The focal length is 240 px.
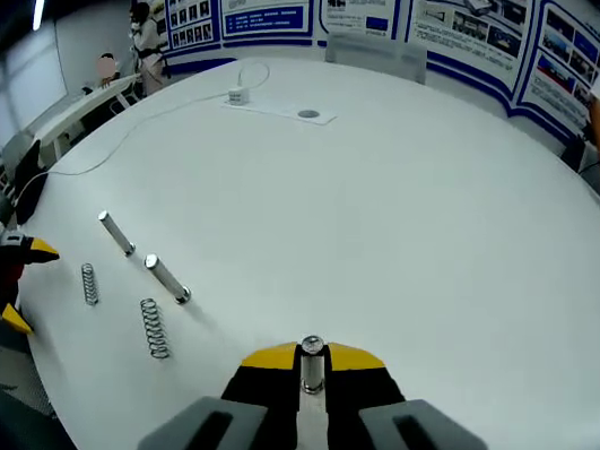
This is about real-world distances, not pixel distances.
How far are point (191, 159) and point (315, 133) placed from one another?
197 millimetres

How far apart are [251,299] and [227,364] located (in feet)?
0.19

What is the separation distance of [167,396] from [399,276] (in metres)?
0.22

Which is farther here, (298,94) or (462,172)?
(298,94)

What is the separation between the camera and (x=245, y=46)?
6.643ft

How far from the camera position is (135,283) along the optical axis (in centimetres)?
19.1

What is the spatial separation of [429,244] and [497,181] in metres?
0.24

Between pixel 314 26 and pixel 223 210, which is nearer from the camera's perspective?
pixel 223 210

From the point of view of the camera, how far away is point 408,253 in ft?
0.69

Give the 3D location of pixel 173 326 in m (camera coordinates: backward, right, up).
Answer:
(-0.166, -0.107, -0.083)

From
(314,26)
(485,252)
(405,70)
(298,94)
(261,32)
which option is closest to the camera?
(485,252)

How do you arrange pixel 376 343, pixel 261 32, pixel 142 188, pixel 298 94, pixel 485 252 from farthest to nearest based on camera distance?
pixel 261 32
pixel 298 94
pixel 142 188
pixel 485 252
pixel 376 343

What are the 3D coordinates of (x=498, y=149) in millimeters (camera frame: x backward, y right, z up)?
(-387, 451, 179)

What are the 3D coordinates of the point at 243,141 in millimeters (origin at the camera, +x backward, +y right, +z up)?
(-349, -89, 129)

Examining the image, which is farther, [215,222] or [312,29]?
[312,29]

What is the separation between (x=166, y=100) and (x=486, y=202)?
0.82m

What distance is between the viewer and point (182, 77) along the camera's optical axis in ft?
9.11

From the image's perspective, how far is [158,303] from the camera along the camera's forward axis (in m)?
0.18

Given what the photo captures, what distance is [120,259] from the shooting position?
0.684ft

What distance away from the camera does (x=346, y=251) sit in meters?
0.21

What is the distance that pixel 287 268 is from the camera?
0.20m

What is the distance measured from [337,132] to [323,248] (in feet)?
0.76

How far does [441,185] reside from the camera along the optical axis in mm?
281
